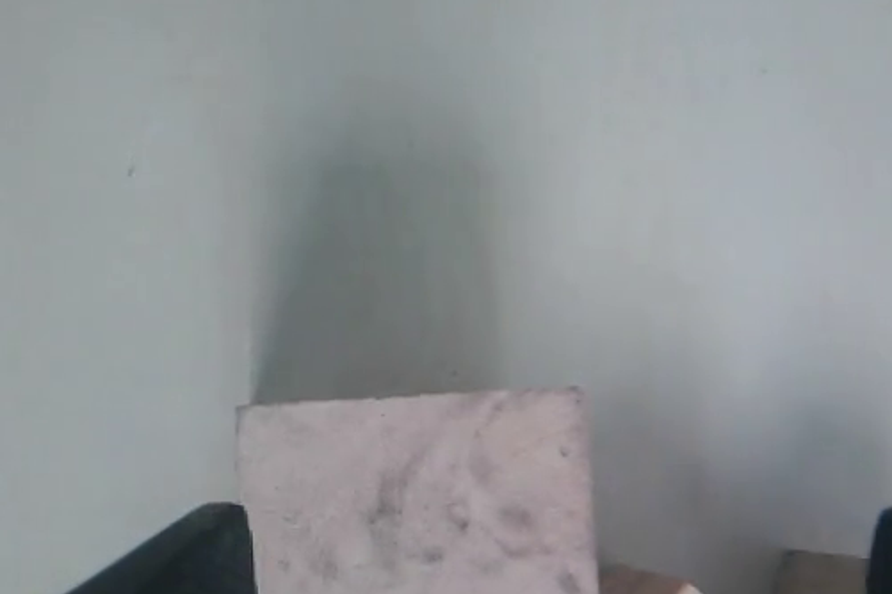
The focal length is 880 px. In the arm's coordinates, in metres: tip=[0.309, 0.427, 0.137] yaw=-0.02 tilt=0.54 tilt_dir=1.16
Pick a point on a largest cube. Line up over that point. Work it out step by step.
Largest cube: at (417, 564)
Going straight down, the gripper lands at: (472, 518)
Offset right in the image ≈ -0.012 m
Offset up in the image ≈ -0.010 m
Image right, in the arm's axes = (cos(yaw), sin(yaw)) = (cos(-0.02), sin(-0.02)) = (1.000, -0.020)
Image up, in the arm's axes = (-sin(yaw), cos(yaw)) = (0.020, 1.000)
Move = offset right × image right + offset up × image up = -0.012 × (1.000, -0.020) + (-0.010) × (0.020, 1.000) = (-0.012, -0.010) m
Goal = tip + move = (0.309, 0.427) + (-0.012, -0.010) = (0.297, 0.417) m
Distance to move = √((-0.012)² + (-0.010)²) = 0.016 m
Lined up before the move (within 0.02 m)? 0.016 < 0.02, so yes
